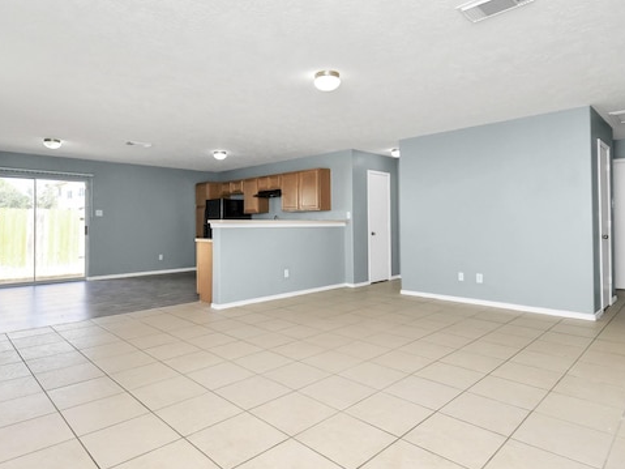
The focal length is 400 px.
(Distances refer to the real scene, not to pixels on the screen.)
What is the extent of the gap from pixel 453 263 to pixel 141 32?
4.75 metres

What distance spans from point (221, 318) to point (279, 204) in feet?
13.3

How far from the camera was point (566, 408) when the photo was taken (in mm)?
2541

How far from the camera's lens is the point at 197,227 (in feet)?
32.3

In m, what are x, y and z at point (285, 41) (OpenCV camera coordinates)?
(-0.20, -1.39, 2.83)

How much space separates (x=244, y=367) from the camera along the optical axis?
3198 millimetres

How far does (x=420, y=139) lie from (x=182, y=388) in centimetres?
479

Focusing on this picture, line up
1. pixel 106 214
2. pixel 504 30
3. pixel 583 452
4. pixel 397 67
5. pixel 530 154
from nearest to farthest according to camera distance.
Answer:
pixel 583 452 → pixel 504 30 → pixel 397 67 → pixel 530 154 → pixel 106 214

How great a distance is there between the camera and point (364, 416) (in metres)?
2.41

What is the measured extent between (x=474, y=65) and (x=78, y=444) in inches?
150

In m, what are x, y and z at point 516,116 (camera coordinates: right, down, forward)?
(2.51, -1.46, 5.00)

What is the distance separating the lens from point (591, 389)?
2808mm

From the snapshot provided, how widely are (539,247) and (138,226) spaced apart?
25.1 feet

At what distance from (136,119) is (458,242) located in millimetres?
4595

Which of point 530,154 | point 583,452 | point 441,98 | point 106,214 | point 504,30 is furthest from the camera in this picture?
point 106,214

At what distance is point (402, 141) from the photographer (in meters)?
6.21

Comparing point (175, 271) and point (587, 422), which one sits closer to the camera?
point (587, 422)

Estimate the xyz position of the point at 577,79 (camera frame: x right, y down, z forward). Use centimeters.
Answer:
(242, -143, 372)

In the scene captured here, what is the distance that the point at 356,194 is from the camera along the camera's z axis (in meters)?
7.19

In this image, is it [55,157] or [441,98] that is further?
[55,157]

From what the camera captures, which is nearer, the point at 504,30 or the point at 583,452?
the point at 583,452

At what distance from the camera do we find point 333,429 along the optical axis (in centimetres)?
226

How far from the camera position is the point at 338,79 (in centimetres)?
351
